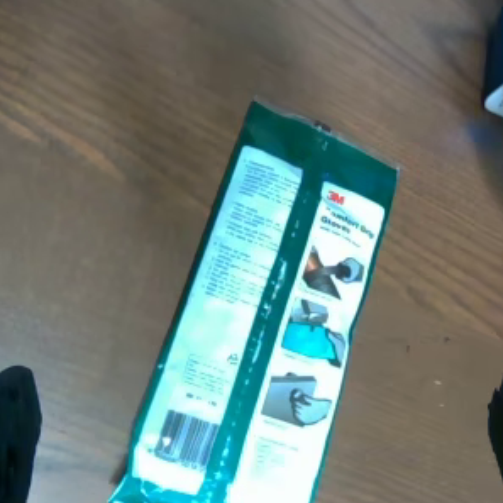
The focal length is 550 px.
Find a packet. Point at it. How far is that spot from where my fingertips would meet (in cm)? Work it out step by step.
Where the fingertips would meet: at (255, 398), depth ≈ 9.5 cm
Packet: at (232, 431), depth ≈ 37.0 cm
Forward = object depth - fingertip depth = 37.0 - 9.5 = 27.5 cm
Right of the fingertips ≈ -1.8 cm
Down from the fingertips ≈ 11.9 cm
Total distance = √(forward² + right² + down²) = √(27.5² + (-1.8)² + 11.9²) = 30.0 cm
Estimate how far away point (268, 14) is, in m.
0.46
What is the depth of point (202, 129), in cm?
42.3
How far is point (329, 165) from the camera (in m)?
0.45
